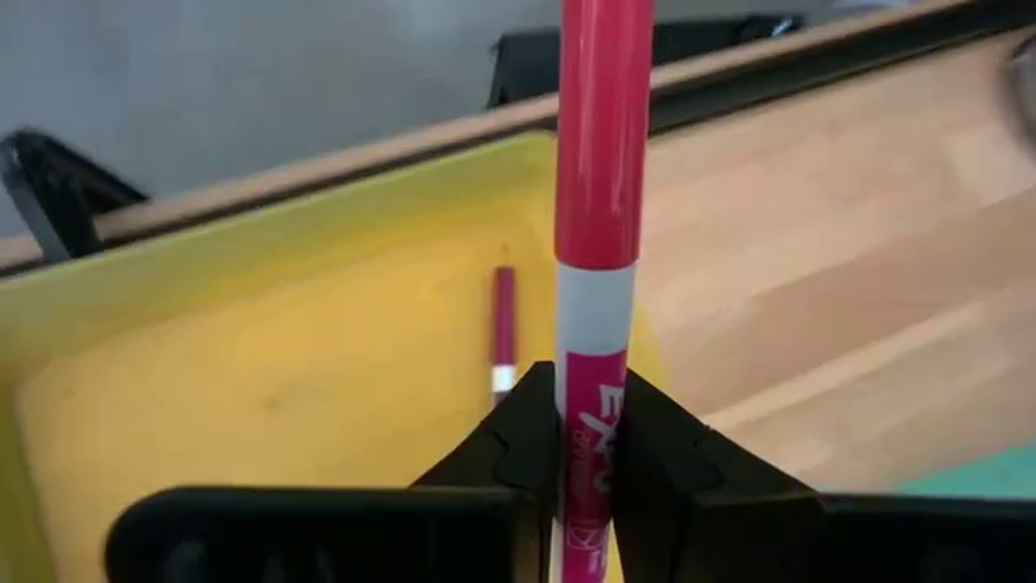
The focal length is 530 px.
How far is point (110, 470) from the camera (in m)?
0.209
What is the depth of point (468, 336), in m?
0.245
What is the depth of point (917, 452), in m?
0.273
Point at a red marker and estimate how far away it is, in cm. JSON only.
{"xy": [602, 193], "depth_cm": 6.7}
